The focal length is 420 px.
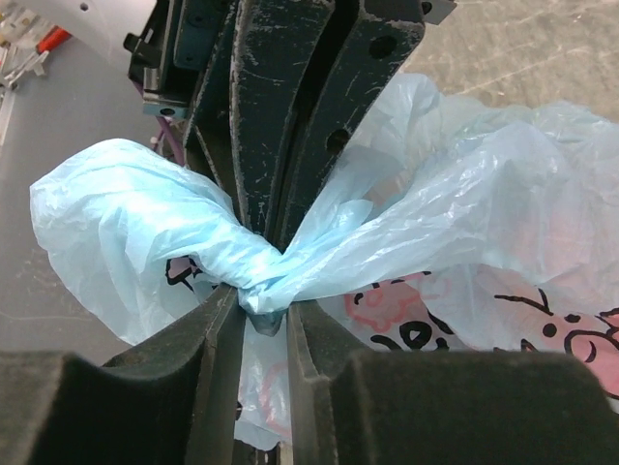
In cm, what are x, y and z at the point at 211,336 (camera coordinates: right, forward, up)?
(-2.1, 8.7, -2.2)

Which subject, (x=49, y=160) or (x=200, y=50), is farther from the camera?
(x=49, y=160)

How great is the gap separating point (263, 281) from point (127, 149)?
70mm

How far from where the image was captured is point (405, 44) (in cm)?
11.5

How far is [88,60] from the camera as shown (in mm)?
621

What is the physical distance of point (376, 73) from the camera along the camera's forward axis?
0.12 meters

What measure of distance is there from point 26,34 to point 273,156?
0.79m

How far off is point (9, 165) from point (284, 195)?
0.67 meters

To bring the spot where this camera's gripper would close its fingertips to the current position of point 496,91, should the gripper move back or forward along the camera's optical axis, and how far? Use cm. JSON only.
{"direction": "forward", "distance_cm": 20.9}

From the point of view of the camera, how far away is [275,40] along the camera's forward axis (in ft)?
0.35

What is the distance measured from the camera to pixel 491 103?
0.36 metres

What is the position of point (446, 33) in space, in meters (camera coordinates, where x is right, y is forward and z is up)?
(0.126, 0.394, 0.184)

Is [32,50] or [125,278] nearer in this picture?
[125,278]

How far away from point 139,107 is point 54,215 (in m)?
0.45

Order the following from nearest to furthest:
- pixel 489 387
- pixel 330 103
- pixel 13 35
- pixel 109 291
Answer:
1. pixel 489 387
2. pixel 330 103
3. pixel 109 291
4. pixel 13 35

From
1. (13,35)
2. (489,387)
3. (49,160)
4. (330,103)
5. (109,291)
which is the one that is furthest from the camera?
(13,35)

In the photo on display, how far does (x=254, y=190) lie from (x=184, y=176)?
0.091 ft

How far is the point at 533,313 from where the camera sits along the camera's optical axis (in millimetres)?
172

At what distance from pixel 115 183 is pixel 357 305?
0.10 m

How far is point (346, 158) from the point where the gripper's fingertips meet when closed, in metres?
0.05

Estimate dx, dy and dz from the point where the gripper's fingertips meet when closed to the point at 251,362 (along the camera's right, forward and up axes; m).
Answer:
(-0.006, 0.006, -0.030)

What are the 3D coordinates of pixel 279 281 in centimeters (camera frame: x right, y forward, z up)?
(-0.9, 12.7, -1.5)

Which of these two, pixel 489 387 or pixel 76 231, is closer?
pixel 489 387

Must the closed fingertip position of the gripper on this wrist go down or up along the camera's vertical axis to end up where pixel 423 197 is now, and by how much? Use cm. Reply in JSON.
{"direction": "up", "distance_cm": 2.9}

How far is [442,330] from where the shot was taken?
0.583 ft

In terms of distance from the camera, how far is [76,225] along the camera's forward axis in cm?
13.9

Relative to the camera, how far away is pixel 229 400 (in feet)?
0.31
